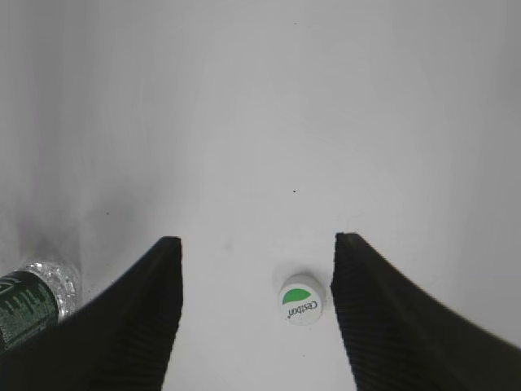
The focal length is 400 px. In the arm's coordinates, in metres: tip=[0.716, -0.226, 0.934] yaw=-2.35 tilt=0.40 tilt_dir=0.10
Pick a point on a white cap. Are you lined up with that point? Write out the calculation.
White cap: pixel (301, 296)
Going straight down, the gripper lands at: (324, 182)
Gap right in the picture ≈ -0.011 m
Gap up in the picture ≈ -0.074 m
Picture right, in the arm's axes = (cos(yaw), sin(yaw)) = (cos(-2.35), sin(-2.35)) = (-0.703, -0.711)
Picture up, in the arm's axes = (-sin(yaw), cos(yaw)) = (0.711, -0.703)
Move = gap right × picture right + gap up × picture up = -0.011 × (-0.703, -0.711) + (-0.074) × (0.711, -0.703) = (-0.045, 0.060) m
New position = tip + move = (0.716, -0.226) + (-0.045, 0.060) = (0.671, -0.166) m
Length of the move = √((-0.045)² + 0.060²) = 0.075 m
Lined up (within 0.02 m)? 0.075 ≥ 0.02, so no
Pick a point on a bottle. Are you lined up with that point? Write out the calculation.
Bottle: pixel (41, 292)
Going straight down, the gripper lands at: (324, 182)
Gap right in the picture ≈ -0.207 m
Gap up in the picture ≈ -0.089 m
Picture right, in the arm's axes = (cos(yaw), sin(yaw)) = (cos(-2.35), sin(-2.35)) = (-0.703, -0.711)
Picture up, in the arm's axes = (-sin(yaw), cos(yaw)) = (0.711, -0.703)
Move = gap right × picture right + gap up × picture up = -0.207 × (-0.703, -0.711) + (-0.089) × (0.711, -0.703) = (0.082, 0.210) m
New position = tip + move = (0.716, -0.226) + (0.082, 0.210) = (0.798, -0.016) m
Length of the move = √(0.082² + 0.210²) = 0.225 m
Lined up (within 0.02 m)? 0.225 ≥ 0.02, so no
